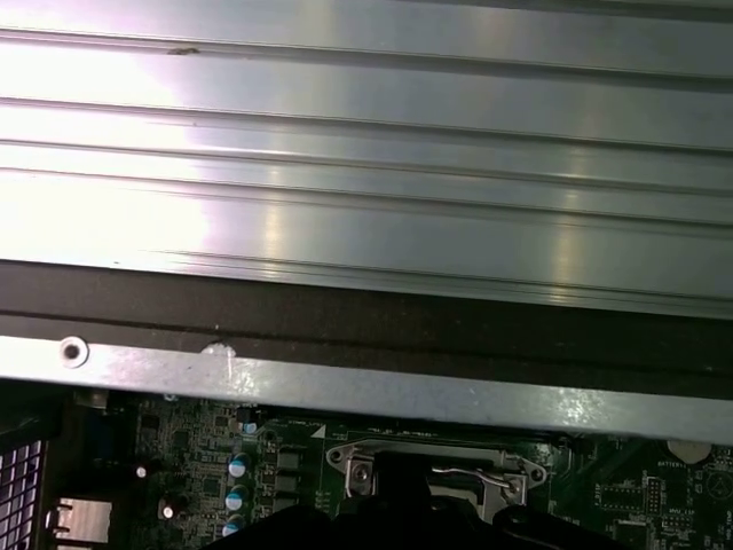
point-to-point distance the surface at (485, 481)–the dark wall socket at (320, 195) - No dark wall socket in this image
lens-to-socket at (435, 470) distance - 20.9 centimetres
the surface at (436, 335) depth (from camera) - 6.9 centimetres
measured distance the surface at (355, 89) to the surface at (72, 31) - 16.2 centimetres
